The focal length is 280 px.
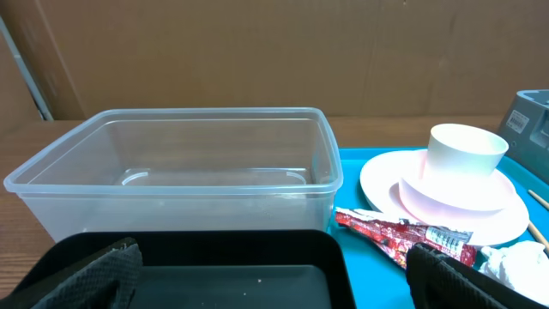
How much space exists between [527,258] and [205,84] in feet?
1.839

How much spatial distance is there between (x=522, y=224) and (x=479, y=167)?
7.4 cm

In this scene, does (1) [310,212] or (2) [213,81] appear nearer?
(1) [310,212]

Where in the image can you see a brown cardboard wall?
[256,51]

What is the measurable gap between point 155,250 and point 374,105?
50.5 centimetres

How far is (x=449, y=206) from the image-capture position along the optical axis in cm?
28.0

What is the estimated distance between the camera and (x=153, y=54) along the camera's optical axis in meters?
0.564

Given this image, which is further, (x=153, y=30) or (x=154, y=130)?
(x=153, y=30)

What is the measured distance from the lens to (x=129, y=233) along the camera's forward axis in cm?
25.9

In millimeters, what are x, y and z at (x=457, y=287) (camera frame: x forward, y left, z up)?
(70, -46, -34)

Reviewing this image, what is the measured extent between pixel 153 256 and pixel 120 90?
1.540 ft

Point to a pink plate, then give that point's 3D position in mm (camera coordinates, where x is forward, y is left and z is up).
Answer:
(454, 193), at (295, -191, -41)

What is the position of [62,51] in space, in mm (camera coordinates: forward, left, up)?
(570, 441, 216)

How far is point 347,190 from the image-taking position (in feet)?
1.260

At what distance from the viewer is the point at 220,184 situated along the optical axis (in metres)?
0.406

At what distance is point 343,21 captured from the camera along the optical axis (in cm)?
51.5

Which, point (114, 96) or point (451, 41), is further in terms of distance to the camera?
point (114, 96)

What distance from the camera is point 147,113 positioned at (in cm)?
39.4

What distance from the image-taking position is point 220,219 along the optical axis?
26.8cm
